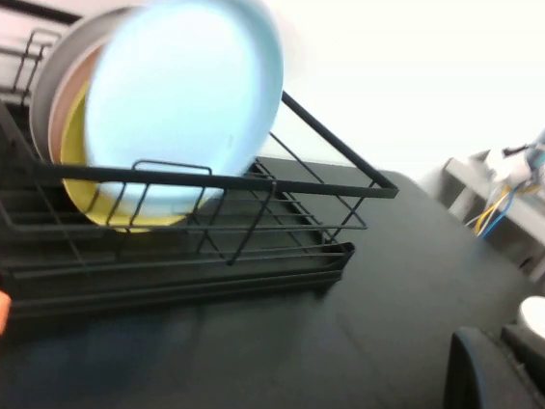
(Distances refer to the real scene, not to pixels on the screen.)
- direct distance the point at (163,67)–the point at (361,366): 0.331 metres
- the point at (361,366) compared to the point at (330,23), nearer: the point at (361,366)
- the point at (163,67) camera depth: 0.494 metres
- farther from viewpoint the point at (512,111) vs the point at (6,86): the point at (512,111)
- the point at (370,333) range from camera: 0.621 metres
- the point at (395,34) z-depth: 0.964 metres
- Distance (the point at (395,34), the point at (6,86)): 0.602 metres
